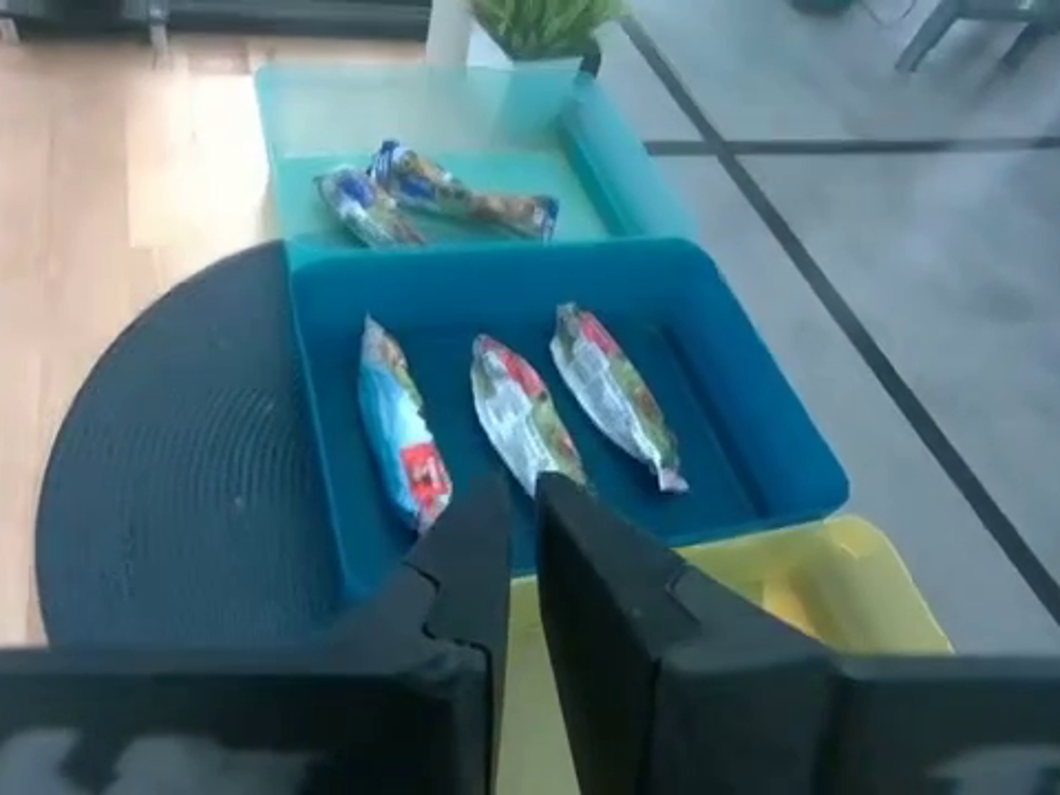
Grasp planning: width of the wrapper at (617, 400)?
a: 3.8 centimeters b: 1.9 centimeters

a

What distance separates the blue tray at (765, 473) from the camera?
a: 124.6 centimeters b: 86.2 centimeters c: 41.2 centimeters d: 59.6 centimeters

c

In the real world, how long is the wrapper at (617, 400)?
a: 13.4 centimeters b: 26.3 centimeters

a

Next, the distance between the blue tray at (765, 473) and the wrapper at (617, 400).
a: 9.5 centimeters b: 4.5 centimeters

a

